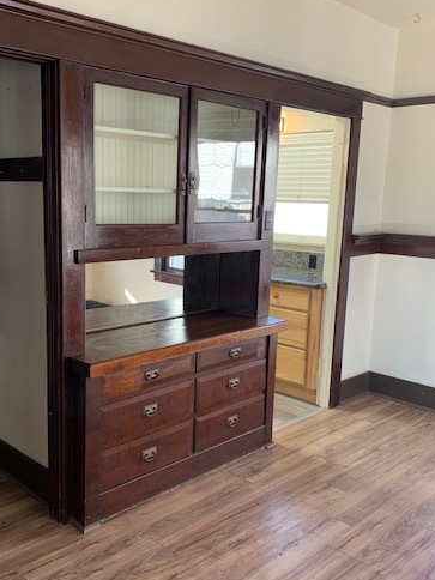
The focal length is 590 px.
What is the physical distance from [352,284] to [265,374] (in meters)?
1.20

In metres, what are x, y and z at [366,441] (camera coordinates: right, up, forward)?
(0.91, -0.93, 3.66)

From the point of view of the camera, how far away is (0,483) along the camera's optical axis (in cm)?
293

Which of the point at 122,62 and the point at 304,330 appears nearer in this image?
the point at 122,62

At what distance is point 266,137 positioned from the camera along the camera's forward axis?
326 centimetres

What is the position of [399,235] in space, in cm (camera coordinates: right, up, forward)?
(130, 39, 428)

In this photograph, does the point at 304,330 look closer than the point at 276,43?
No

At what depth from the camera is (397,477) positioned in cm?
321

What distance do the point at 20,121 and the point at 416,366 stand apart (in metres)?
3.16

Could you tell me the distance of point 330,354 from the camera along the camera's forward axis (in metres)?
4.12

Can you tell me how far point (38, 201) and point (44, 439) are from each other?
1090 millimetres

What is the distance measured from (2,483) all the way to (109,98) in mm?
1945

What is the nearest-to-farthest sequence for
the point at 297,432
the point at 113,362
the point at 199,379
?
the point at 113,362
the point at 199,379
the point at 297,432

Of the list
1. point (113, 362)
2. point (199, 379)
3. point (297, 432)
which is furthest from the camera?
point (297, 432)

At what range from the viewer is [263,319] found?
11.2 ft

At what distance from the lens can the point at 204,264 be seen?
3.62 m

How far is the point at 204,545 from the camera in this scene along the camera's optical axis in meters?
2.49

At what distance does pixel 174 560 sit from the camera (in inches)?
93.9

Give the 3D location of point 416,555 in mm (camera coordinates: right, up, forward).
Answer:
(843, -1127, 2525)

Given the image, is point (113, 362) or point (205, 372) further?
point (205, 372)

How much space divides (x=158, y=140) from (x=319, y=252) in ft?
7.45

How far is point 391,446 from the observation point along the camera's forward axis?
361 cm

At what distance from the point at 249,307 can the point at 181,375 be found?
77 cm
